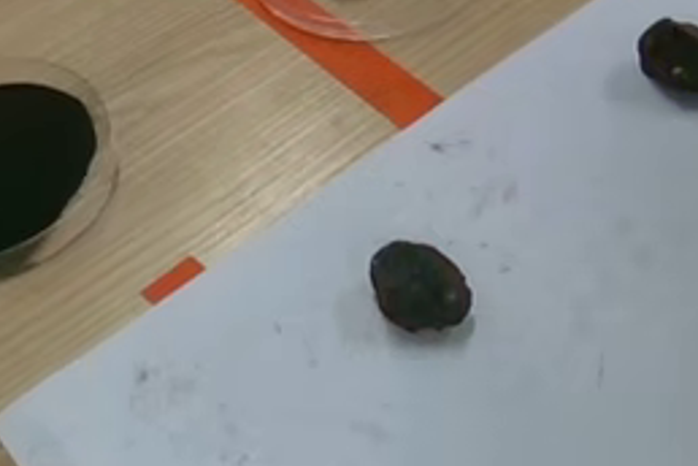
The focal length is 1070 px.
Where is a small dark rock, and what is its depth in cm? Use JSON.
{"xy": [417, 283], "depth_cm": 29.8}
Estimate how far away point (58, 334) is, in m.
0.321
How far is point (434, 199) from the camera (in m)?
0.337
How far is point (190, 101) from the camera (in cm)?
37.9
